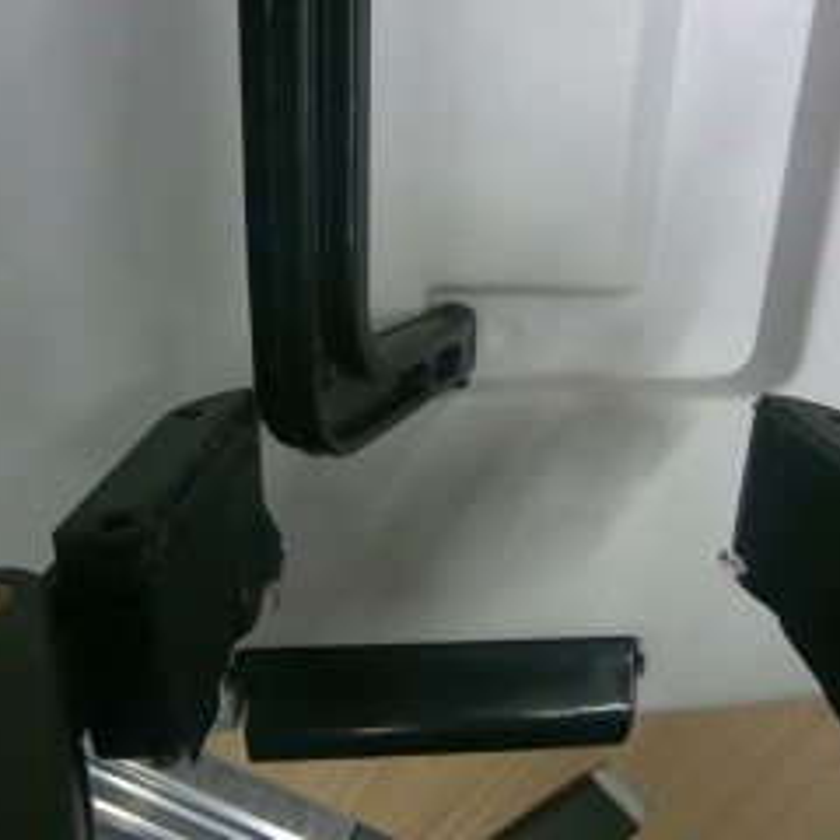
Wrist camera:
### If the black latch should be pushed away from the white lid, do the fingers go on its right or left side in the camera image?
left

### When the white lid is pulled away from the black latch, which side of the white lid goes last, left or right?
right

